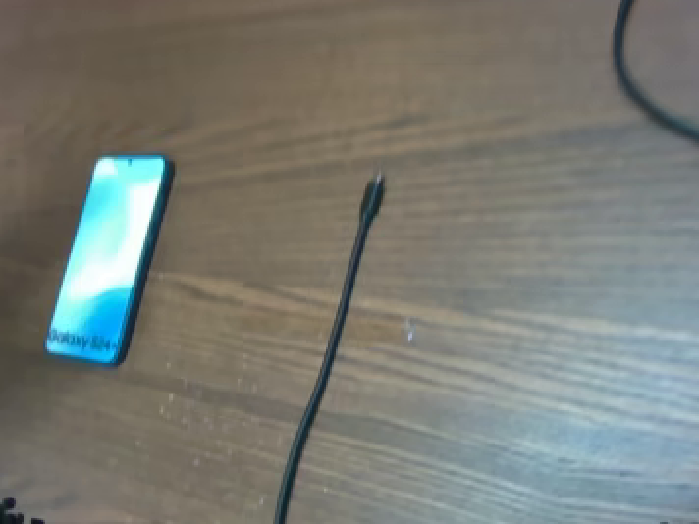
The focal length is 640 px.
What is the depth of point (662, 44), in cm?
35.4
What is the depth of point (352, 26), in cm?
44.2
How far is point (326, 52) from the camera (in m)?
0.446
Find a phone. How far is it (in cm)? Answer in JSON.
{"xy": [126, 197], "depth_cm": 47.5}
